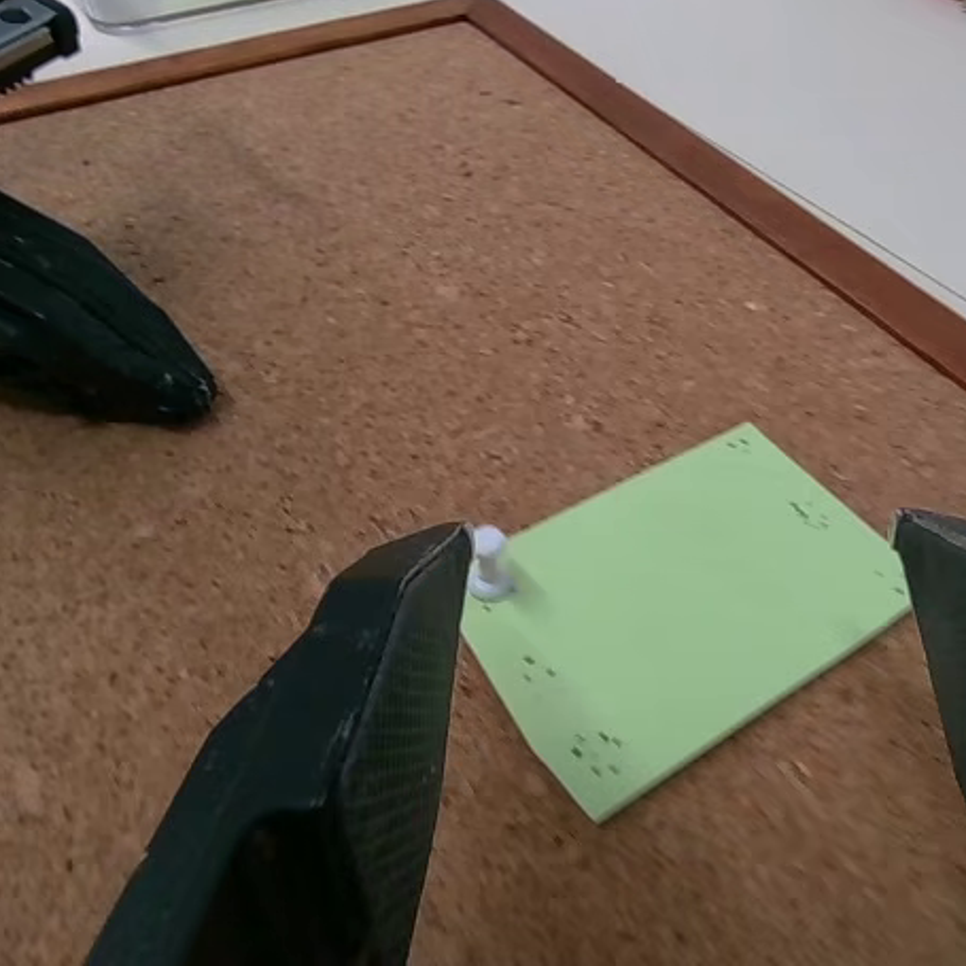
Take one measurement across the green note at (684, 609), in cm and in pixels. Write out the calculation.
True size ≈ 5.1 cm
Endpoints: (604, 490), (757, 716)
Apparent size = √((757 - 604)² + (716 - 490)²) = 273 px
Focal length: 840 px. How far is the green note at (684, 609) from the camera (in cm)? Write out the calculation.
Depth = focal length × true size / apparent size = 840 × 5.1 / 273 = 15.7 cm
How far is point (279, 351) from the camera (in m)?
0.18
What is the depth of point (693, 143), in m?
0.25
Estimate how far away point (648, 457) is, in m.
0.17
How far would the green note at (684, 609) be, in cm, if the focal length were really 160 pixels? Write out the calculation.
Depth = focal length × true size / apparent size = 160 × 5.1 / 273 = 3.0 cm
